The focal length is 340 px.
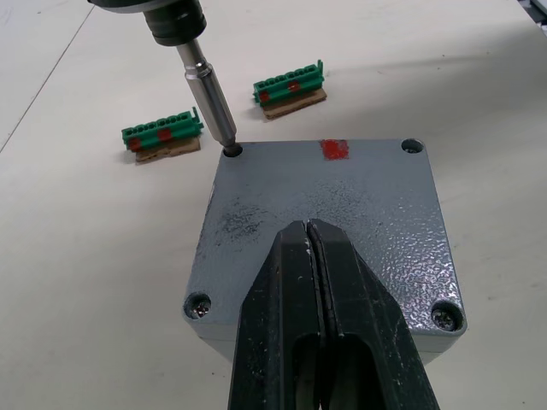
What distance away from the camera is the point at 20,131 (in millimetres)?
236

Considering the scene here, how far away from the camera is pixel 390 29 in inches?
10.18

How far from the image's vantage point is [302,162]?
12.6 cm

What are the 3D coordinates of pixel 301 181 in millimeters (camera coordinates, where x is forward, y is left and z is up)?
(120, -10, 9)

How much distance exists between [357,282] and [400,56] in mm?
223

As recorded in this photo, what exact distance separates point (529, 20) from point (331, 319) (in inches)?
12.08

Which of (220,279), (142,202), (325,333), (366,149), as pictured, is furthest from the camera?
(142,202)

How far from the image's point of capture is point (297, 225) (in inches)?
3.82

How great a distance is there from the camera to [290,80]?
21.3cm

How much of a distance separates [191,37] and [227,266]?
6.8 centimetres

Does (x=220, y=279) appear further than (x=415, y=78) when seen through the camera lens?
No

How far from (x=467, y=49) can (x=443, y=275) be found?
0.697 feet

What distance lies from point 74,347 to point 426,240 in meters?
0.148

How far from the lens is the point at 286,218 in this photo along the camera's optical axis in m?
0.111

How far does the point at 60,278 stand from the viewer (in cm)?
16.4

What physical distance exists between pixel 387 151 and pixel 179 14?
0.277 ft

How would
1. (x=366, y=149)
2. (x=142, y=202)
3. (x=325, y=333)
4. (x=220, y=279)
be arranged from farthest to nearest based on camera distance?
(x=142, y=202), (x=366, y=149), (x=220, y=279), (x=325, y=333)

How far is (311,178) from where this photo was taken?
0.121m

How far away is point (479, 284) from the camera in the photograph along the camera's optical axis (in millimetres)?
138

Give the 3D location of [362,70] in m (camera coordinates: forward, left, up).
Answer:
(0.235, -0.063, 0.096)

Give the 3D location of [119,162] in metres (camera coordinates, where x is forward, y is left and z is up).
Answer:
(0.208, 0.097, 0.027)

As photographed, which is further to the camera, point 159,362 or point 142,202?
point 142,202
